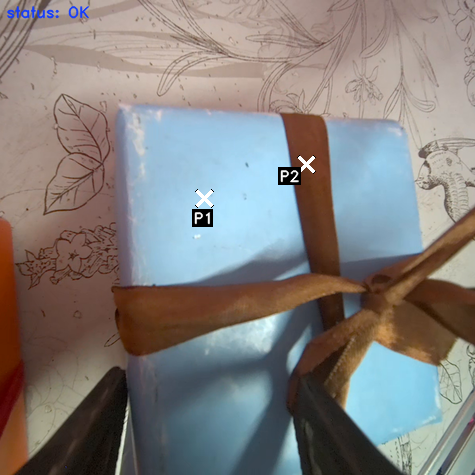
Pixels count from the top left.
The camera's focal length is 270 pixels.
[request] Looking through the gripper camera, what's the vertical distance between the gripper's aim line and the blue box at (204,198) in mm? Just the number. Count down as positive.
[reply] -56
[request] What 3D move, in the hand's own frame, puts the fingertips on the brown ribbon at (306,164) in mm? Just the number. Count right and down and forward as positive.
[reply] 38, -63, 44
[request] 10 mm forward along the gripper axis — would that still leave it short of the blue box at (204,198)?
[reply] yep
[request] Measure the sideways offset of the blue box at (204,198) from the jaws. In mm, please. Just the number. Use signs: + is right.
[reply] -2
